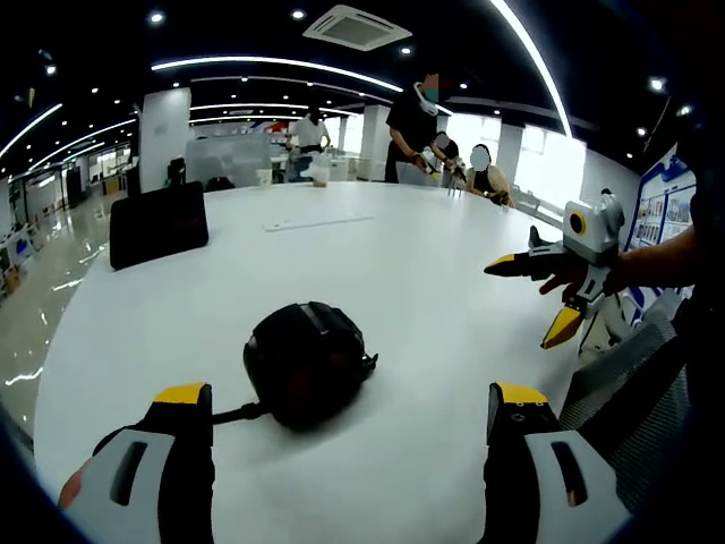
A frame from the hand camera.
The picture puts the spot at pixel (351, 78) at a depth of one hundred sixty inches.
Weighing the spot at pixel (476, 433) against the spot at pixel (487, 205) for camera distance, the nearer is the spot at pixel (476, 433).
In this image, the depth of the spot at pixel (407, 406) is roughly seven inches.
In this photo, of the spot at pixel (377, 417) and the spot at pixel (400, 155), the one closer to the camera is the spot at pixel (377, 417).
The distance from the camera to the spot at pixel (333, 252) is seventeen inches.
